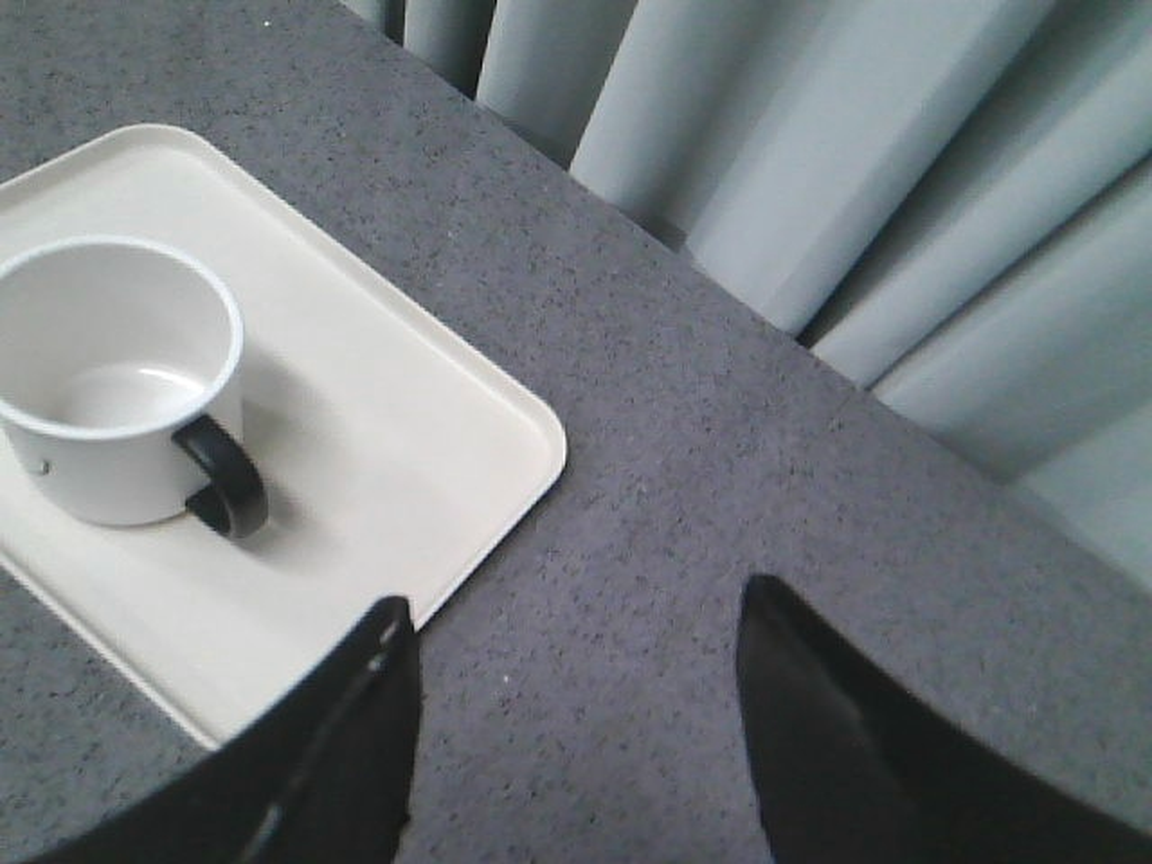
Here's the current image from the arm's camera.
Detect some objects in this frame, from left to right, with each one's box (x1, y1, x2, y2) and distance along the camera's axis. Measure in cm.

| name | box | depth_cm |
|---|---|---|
| white tray | [0, 126, 565, 747] | 42.9 |
| white mug | [0, 236, 268, 538] | 40.6 |

